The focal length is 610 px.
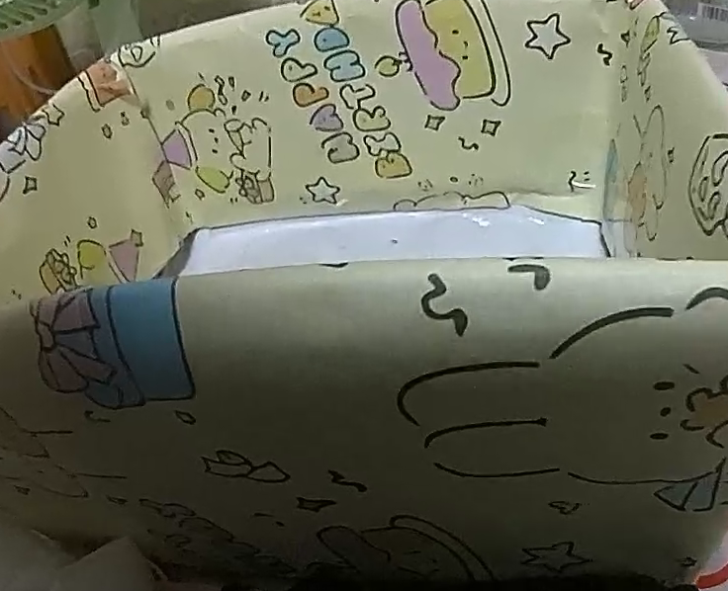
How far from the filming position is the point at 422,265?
68mm

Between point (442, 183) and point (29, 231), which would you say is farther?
point (442, 183)

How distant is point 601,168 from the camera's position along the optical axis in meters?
0.198

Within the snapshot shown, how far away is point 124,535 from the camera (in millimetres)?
128

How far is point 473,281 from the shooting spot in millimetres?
65

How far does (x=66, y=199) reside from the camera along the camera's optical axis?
188 mm

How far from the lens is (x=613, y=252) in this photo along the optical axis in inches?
7.37

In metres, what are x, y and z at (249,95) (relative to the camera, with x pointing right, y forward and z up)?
(-0.042, 0.209, 0.073)

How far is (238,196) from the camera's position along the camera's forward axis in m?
0.238

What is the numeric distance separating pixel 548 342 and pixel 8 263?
161 millimetres

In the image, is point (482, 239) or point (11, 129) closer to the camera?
point (482, 239)

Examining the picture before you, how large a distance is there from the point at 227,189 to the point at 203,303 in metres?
0.173

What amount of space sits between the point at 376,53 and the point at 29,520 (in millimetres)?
173

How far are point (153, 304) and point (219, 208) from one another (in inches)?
6.95

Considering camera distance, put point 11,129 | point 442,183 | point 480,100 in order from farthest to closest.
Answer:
point 11,129 → point 442,183 → point 480,100

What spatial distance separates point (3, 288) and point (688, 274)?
0.568 feet

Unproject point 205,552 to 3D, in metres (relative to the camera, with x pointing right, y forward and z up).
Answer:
(-0.038, 0.128, -0.057)

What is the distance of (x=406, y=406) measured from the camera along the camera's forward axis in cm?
7.7

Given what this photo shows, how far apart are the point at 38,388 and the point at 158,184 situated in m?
0.159

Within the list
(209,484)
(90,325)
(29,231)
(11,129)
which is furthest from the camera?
(11,129)

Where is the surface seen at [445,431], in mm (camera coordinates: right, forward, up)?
(11, 80, -18)

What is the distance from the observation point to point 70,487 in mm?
113

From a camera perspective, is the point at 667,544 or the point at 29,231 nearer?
the point at 667,544
